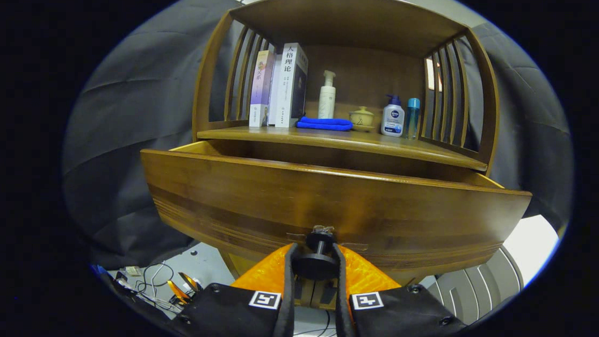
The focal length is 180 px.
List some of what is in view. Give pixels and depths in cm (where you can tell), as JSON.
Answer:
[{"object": "dark round knob", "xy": [317, 257]}, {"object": "white pump bottle", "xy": [326, 95], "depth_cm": 42.6}, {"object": "white-and-blue bottle", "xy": [393, 117], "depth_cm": 40.5}, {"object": "small lidded pot", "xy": [362, 118], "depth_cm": 42.6}, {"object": "folded blue cloth", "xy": [324, 123], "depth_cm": 39.4}, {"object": "countertop", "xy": [342, 141], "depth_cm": 22.8}]

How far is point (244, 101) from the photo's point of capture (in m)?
0.412

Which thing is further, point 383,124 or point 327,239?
point 383,124

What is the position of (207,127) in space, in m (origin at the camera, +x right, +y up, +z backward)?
(-0.184, 0.095, -0.306)

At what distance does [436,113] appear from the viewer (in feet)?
1.138

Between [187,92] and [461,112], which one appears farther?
[187,92]

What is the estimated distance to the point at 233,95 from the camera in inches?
15.65

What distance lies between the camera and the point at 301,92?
1.466ft

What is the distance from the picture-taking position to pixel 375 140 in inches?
10.27

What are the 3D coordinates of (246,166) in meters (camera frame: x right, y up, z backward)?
(-0.044, 0.002, -0.142)

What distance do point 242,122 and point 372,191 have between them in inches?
15.30

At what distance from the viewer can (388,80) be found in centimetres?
45.0

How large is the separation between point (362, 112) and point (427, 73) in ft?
1.001

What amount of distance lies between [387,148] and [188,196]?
258 millimetres

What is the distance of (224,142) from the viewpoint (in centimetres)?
32.1

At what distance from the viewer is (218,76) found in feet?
2.465

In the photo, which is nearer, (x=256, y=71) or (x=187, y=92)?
(x=256, y=71)

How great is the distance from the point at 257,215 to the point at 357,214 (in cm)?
9.0
